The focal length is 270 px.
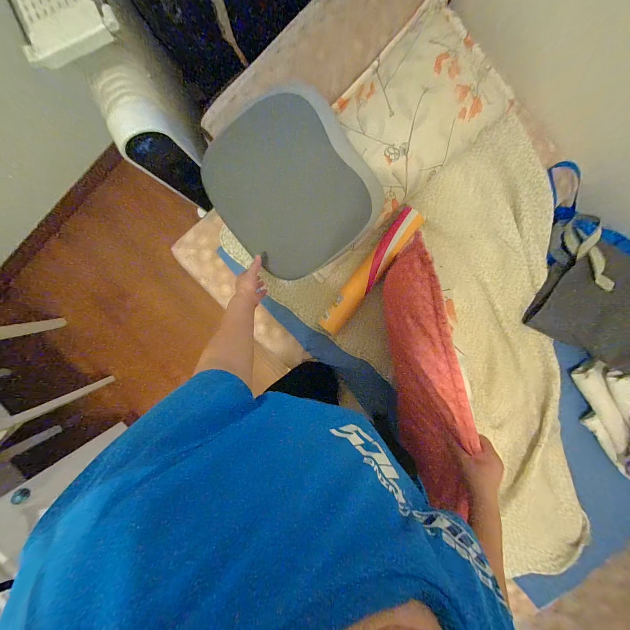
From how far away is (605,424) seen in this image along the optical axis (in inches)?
30.17

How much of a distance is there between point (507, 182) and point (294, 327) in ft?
2.34

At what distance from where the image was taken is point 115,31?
475 mm

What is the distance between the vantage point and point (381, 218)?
0.70 meters

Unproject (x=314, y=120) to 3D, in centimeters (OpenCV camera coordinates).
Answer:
(0.0, -43.2, 59.4)

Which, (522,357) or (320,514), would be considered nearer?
(320,514)

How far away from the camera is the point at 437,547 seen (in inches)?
8.75

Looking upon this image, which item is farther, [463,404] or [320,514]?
[463,404]

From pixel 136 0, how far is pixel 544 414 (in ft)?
4.53

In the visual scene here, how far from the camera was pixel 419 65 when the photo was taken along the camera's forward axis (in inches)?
25.21

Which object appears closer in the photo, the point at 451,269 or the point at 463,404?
the point at 463,404

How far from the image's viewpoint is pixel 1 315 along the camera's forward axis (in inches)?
34.69

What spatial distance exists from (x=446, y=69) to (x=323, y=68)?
0.951 ft

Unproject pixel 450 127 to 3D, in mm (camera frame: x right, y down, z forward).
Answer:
(331, -458, 651)

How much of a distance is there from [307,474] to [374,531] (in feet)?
0.23

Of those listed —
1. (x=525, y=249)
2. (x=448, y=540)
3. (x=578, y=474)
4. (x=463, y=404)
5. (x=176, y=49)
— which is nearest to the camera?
(x=448, y=540)

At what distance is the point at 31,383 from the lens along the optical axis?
0.97m

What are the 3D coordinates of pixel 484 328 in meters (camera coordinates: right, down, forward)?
(0.504, 0.039, 0.791)

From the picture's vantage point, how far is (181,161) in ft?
2.27

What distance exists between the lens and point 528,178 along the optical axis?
725 mm

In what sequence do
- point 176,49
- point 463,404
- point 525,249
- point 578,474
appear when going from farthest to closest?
point 578,474 > point 525,249 > point 176,49 > point 463,404

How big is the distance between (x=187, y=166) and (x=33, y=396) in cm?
100.8

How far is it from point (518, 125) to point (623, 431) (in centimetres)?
89.1
